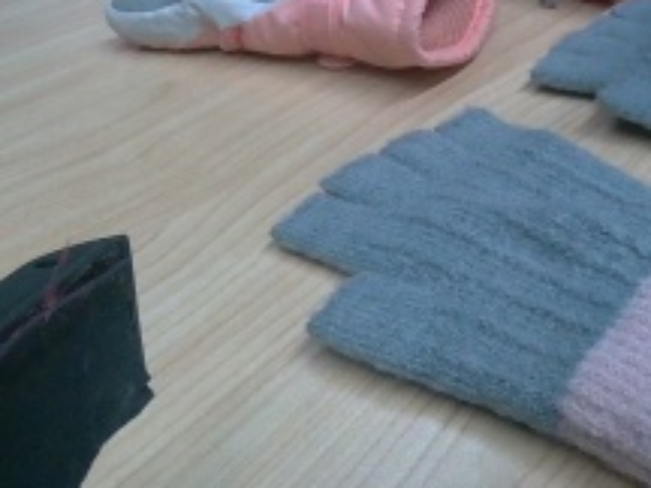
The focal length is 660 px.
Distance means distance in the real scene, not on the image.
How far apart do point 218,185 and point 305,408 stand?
0.106 m

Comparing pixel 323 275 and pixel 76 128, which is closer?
pixel 323 275

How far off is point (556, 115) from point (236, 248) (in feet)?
0.435

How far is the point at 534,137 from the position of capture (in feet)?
0.717

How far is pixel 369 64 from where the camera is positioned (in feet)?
0.991

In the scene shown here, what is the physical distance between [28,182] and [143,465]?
0.479 ft

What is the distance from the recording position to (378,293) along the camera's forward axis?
0.174 meters

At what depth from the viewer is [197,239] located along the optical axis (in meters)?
0.216

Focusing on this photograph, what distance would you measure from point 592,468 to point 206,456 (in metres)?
0.085

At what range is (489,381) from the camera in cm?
14.5

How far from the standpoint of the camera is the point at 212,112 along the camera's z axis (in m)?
0.284

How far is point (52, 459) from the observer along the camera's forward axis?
0.075 meters

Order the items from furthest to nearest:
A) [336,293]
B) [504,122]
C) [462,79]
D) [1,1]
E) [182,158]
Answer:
[1,1] → [462,79] → [182,158] → [504,122] → [336,293]

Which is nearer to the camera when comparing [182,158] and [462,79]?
[182,158]

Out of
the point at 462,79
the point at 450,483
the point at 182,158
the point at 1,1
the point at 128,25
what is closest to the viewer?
the point at 450,483

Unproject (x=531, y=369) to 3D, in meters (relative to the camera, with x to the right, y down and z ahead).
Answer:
(0.047, 0.028, 0.143)

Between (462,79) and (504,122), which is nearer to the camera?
(504,122)

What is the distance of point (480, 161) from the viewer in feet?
0.702

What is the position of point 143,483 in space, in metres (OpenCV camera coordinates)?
(-0.040, 0.053, 0.149)

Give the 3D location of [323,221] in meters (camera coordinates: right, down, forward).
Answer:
(0.000, -0.007, 0.203)

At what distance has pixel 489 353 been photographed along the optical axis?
0.494 ft

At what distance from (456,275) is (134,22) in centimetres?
23.6

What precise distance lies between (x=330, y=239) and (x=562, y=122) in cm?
11.0
